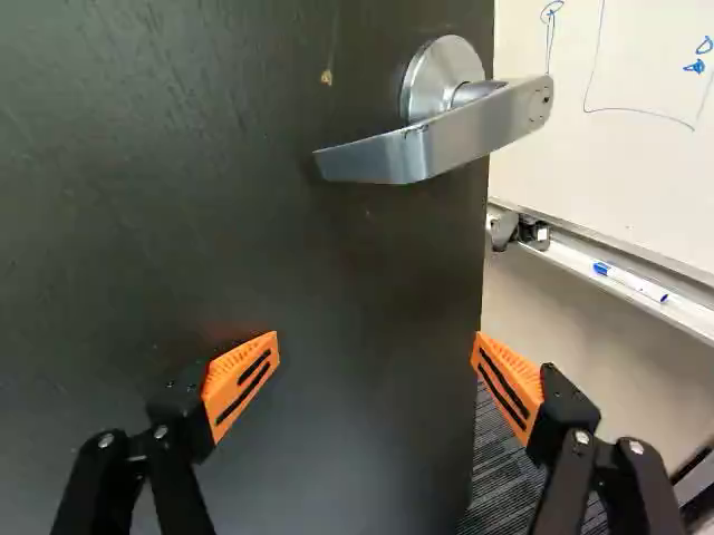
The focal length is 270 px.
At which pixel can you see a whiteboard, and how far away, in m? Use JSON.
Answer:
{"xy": [626, 89], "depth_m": 0.414}

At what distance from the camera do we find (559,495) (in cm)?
8.4

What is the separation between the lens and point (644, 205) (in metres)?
0.447

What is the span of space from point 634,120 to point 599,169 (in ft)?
0.296

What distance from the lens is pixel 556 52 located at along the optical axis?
0.495 m

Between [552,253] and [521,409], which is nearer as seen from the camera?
[521,409]

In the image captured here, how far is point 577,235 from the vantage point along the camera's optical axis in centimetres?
57.6

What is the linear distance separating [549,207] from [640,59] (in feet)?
0.943

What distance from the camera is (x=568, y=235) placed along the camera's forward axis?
597 millimetres

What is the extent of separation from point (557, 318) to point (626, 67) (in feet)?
2.073

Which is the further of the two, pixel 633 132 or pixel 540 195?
pixel 540 195

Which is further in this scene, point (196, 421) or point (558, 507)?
point (196, 421)

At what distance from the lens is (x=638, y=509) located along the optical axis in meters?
0.081

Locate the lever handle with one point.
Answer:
[434, 129]

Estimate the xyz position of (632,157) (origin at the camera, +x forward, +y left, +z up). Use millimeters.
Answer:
(440, -450, 206)

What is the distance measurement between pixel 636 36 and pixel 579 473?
62.0 cm

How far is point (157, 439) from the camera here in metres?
0.098

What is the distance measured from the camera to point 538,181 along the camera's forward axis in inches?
24.39

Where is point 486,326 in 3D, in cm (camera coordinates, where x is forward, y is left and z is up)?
(116.3, -52.5, -20.3)
